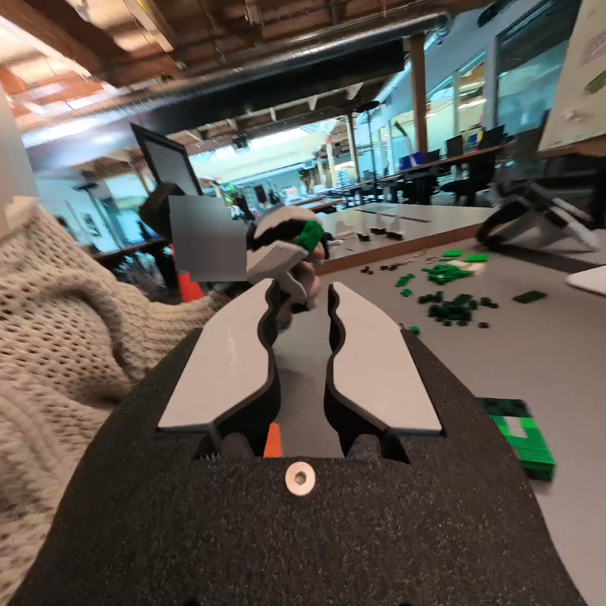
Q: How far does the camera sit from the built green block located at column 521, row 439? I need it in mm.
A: about 161 millimeters
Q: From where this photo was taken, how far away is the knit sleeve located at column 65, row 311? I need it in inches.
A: about 9.6 inches
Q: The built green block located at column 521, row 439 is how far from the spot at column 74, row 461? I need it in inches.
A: about 13.1 inches
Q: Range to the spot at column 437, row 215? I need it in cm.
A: about 81.2 centimeters
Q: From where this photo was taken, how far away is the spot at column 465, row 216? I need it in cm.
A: about 69.4 centimeters
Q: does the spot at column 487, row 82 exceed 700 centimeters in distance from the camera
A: no
